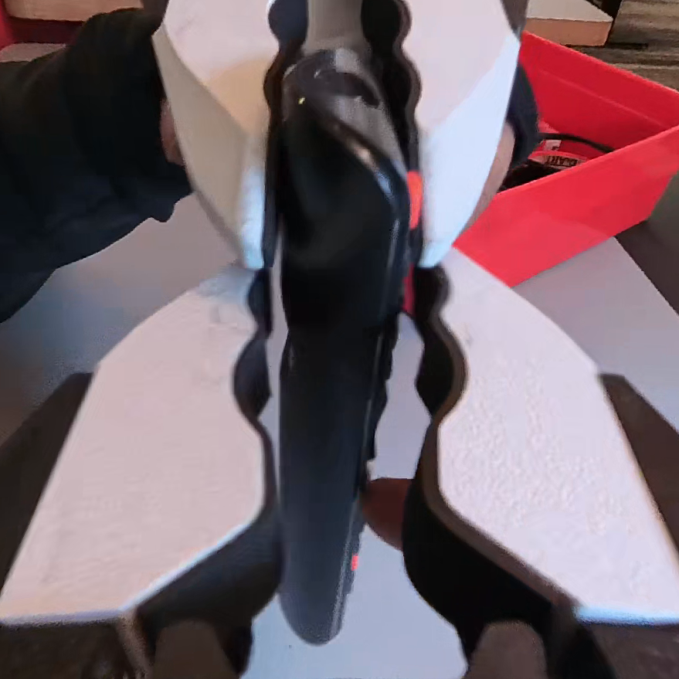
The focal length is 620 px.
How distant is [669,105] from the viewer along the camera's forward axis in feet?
1.589

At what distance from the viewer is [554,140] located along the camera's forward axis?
53.3 centimetres

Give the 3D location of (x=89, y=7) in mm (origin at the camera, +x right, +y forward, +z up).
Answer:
(-285, 691, 381)

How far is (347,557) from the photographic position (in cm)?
16.1

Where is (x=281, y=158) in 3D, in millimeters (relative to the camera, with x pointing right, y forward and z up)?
(-10, 104, 31)

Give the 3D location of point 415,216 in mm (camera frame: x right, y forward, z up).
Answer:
(13, 103, 21)

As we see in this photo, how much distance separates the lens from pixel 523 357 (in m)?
0.096

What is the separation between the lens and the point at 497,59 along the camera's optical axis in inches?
4.63

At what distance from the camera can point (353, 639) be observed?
26.4 centimetres

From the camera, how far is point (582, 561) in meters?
0.068

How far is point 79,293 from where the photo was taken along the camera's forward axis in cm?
40.2

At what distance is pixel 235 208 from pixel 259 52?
0.115 feet

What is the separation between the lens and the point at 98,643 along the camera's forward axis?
0.063 metres
